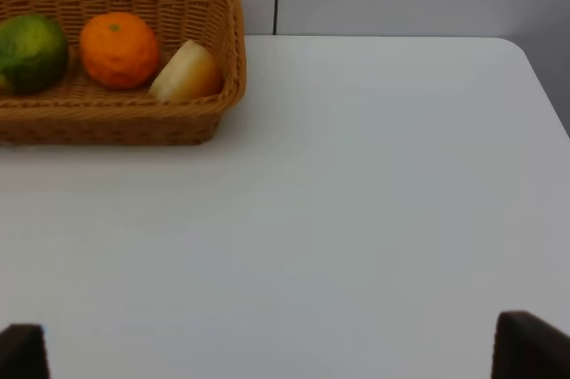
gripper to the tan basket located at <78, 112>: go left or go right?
left
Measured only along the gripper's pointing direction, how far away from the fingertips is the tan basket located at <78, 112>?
approximately 36.6 cm
